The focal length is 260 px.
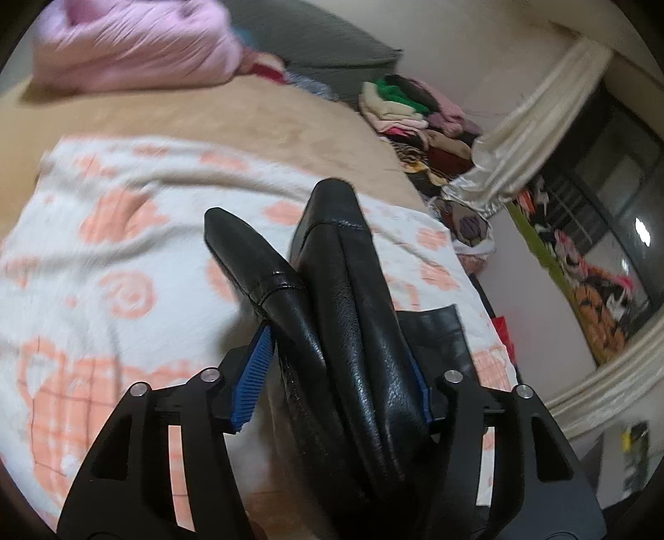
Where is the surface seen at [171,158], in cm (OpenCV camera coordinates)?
(-26.8, -17.7, 33.9)

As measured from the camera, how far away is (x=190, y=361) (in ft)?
0.694

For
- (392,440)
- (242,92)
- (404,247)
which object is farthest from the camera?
(242,92)

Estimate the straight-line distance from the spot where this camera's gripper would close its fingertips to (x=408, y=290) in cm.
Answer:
38.1

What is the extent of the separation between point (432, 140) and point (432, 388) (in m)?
1.747

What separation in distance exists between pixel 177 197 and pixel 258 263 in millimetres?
302

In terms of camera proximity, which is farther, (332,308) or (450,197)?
(450,197)

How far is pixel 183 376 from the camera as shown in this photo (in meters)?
0.198

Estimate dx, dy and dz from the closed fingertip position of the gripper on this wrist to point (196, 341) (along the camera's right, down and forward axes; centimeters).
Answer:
(-13.9, 4.4, 9.8)

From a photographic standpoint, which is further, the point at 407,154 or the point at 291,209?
the point at 407,154

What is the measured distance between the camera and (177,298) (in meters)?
0.245

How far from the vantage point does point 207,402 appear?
0.061 meters

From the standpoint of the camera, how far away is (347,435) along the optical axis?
0.236 feet

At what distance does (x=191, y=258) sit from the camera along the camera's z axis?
0.286 metres

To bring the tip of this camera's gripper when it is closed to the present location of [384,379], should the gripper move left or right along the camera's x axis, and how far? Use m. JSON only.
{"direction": "right", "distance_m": 0.018}

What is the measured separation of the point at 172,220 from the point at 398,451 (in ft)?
1.152

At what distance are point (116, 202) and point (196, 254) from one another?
14.3cm

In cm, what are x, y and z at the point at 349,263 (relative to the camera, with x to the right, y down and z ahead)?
(0.8, 0.0, 10.9)

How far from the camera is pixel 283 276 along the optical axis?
0.116m

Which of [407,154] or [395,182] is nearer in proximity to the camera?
[395,182]

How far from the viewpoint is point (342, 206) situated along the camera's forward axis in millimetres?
134

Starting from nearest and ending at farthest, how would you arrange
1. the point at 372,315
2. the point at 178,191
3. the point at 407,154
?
the point at 372,315 → the point at 178,191 → the point at 407,154

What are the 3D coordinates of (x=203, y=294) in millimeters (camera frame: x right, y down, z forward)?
(-147, 34, 267)

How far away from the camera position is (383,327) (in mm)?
90

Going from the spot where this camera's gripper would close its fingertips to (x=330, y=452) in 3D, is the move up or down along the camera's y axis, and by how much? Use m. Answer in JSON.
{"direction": "down", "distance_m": 0.031}

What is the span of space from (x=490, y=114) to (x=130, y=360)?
2.477 meters

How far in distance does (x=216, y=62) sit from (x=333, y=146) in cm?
55.4
